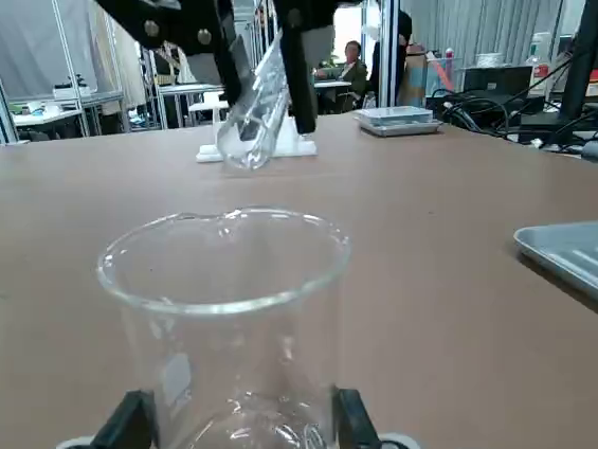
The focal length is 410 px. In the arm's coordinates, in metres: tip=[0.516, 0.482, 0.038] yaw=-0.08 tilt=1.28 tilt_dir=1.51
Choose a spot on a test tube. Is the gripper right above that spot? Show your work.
Test tube: pixel (257, 102)
Where the gripper would land: (246, 399)
Gap right in the picture ≈ 0.008 m
Gap up in the picture ≈ 0.133 m
Picture right, in the arm's axes = (cos(yaw), sin(yaw)) = (cos(-0.08), sin(-0.08)) = (0.997, -0.080)
Picture up, in the arm's axes = (-sin(yaw), cos(yaw)) = (0.080, 0.997)
Move = gap right × picture right + gap up × picture up = 0.008 × (0.997, -0.080) + 0.133 × (0.080, 0.997) = (0.019, 0.132) m
Target = tip + move = (0.516, 0.482) + (0.019, 0.132) = (0.535, 0.614) m
Length of the move = √(0.019² + 0.132²) = 0.133 m
Lined up (within 0.02 m)? 0.133 ≥ 0.02, so no
